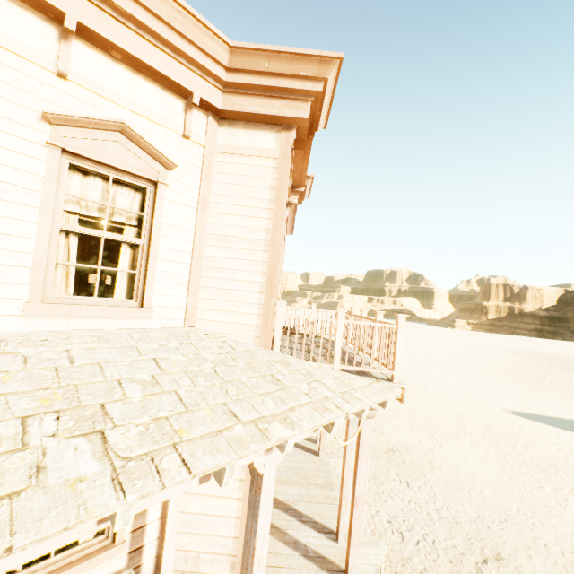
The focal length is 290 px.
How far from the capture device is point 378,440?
9836 millimetres

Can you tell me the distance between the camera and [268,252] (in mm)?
4363

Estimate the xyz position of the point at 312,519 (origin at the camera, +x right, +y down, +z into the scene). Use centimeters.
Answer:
(48, 441, 543)

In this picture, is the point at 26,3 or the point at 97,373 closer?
the point at 97,373

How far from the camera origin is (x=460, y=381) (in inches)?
782

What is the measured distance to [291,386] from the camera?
3430mm

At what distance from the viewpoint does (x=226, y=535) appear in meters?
4.21

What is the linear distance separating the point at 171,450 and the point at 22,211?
2.83m

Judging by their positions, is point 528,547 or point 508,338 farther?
point 508,338

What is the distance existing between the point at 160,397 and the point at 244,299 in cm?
202

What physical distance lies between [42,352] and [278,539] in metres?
4.83

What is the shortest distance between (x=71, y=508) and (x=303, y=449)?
7411 millimetres

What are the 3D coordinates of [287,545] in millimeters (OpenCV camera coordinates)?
(8, 4335, 4809)

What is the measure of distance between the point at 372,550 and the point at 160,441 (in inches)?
197

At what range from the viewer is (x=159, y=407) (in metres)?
2.42

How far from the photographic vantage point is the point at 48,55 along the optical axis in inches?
118

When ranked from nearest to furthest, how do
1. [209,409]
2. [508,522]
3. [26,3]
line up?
[209,409]
[26,3]
[508,522]

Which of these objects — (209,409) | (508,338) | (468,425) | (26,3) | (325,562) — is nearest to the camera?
(209,409)

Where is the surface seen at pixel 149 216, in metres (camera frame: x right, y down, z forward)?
(-1.84, -0.94, 3.83)

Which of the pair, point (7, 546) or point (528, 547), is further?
point (528, 547)

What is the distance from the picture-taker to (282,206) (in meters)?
4.36

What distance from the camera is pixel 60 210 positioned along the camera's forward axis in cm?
319

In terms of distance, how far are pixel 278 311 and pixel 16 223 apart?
10.4 ft
